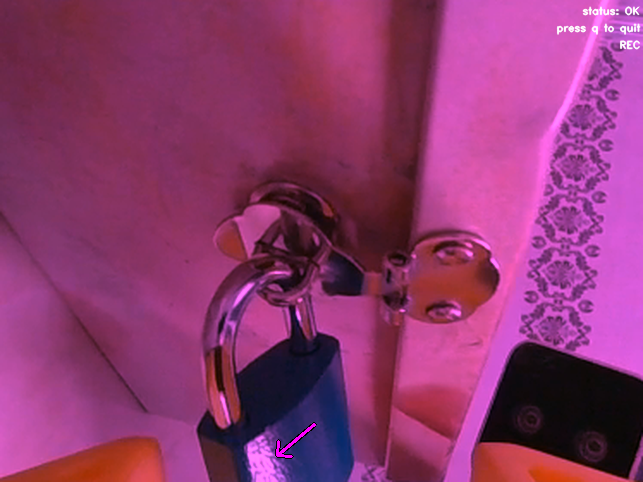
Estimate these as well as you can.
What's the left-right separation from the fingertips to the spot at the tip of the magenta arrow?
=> 5 millimetres to the left
